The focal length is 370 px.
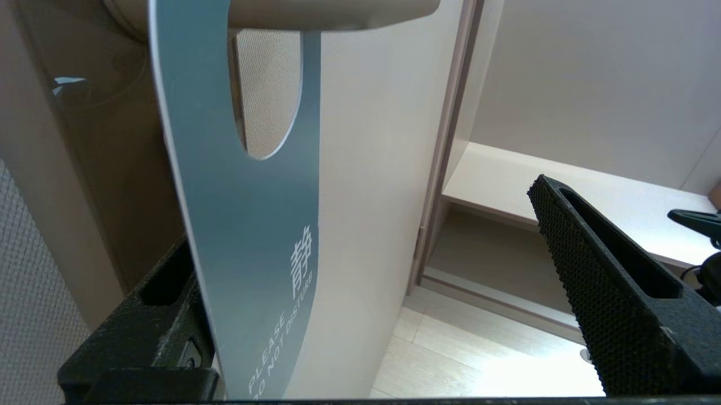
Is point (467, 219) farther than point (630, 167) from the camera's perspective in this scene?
Yes

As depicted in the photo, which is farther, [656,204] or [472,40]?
[656,204]

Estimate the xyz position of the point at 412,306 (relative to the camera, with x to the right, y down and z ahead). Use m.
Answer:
(0.158, 0.316, 1.179)

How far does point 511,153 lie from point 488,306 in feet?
1.77

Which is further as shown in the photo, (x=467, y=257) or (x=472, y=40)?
(x=467, y=257)

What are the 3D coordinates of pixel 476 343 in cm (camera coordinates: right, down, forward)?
(34.5, 41.1, 110.3)

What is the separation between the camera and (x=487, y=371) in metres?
1.04

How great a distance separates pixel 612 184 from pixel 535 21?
0.57m

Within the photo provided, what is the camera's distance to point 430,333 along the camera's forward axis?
111.4 centimetres

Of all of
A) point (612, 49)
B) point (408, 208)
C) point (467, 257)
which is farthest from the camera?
point (467, 257)

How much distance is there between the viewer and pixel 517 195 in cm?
111.6

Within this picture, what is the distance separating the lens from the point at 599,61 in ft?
3.48

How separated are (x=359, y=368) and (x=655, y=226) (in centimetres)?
92.5

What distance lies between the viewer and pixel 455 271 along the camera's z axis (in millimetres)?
1284

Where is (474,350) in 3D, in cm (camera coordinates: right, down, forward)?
(33.0, 42.4, 108.4)

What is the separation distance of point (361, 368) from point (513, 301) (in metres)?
0.66

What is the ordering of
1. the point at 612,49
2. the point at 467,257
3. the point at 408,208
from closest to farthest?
the point at 408,208 → the point at 612,49 → the point at 467,257

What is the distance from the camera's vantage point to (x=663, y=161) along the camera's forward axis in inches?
44.90

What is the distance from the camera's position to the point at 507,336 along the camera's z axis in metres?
1.13

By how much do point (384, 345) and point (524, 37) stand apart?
3.252 feet

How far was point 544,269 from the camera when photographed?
131.1cm

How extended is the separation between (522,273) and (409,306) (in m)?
0.45

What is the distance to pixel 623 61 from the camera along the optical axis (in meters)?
1.04
